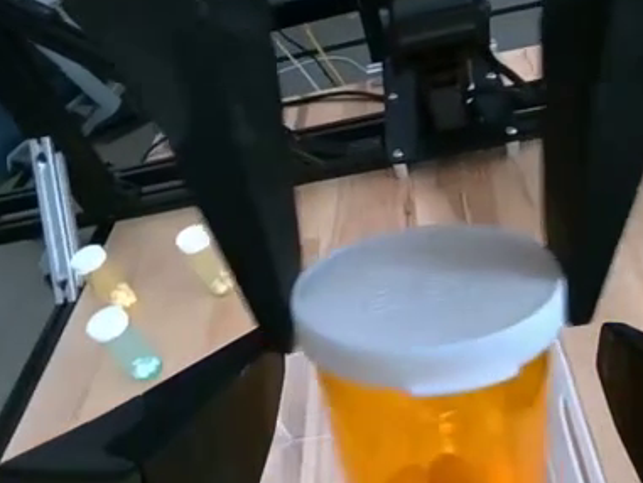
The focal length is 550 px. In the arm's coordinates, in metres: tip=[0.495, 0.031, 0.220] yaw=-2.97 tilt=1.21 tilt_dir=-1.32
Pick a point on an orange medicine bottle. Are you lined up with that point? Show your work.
Orange medicine bottle: at (426, 404)
Where the gripper would land, going straight down: (449, 343)
Offset right in the picture ~ -0.002 m
Offset up in the picture ~ -0.027 m
Picture right, in the arm's axes = (cos(yaw), sin(yaw)) = (cos(-2.97), sin(-2.97)) = (-0.985, -0.171)
Picture up, in the arm's axes = (-sin(yaw), cos(yaw)) = (0.171, -0.985)
Move = offset right * picture right + offset up * picture up = -0.002 * (-0.985, -0.171) + (-0.027) * (0.171, -0.985) = (-0.003, 0.027) m
New position = tip + move = (0.495, 0.031) + (-0.003, 0.027) = (0.492, 0.058) m
Distance to move = sqrt((-0.003)**2 + 0.027**2) = 0.027 m
Lined up (within 0.02 m)? 0.027 >= 0.02, so no
